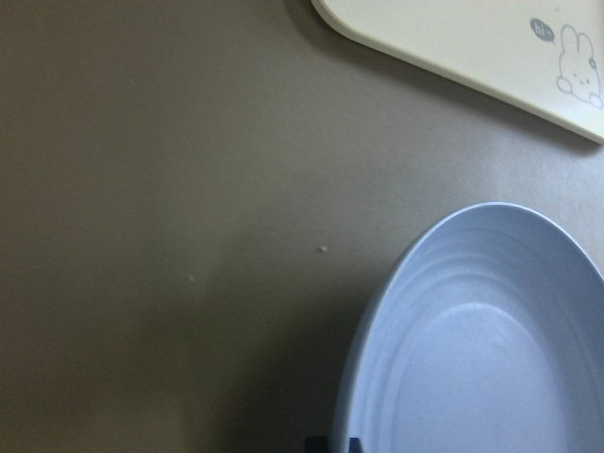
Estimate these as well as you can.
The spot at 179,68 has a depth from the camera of 196mm.
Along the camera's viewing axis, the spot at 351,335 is 217mm out.
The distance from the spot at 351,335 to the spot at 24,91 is 175mm.
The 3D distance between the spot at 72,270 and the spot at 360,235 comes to 133mm.
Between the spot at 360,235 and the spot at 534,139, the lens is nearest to the spot at 360,235.
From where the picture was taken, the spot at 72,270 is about 164mm away.
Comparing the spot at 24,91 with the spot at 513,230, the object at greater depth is the spot at 513,230.
